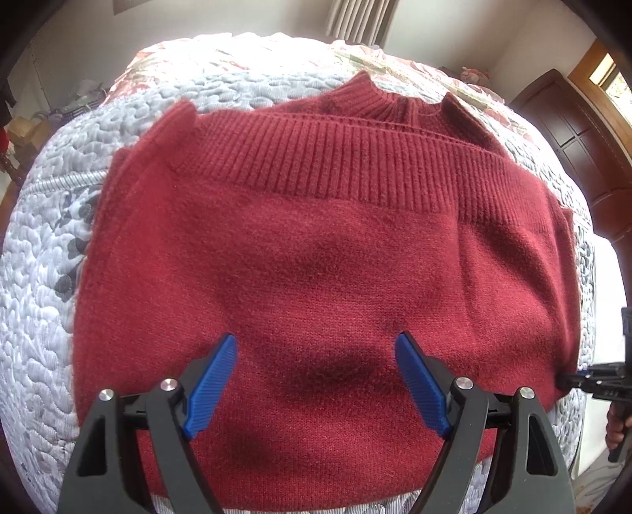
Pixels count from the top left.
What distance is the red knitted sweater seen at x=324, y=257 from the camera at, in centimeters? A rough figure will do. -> 14cm.
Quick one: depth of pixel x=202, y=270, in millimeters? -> Depth: 139mm.
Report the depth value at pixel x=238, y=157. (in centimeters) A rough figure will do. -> Somewhere near 16cm.
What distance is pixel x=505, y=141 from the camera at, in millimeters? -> It's 200mm away.
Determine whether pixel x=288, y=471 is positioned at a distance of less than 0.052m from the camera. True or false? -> false
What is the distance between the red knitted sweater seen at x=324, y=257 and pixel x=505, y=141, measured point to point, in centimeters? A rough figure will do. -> Best guess: 28cm.
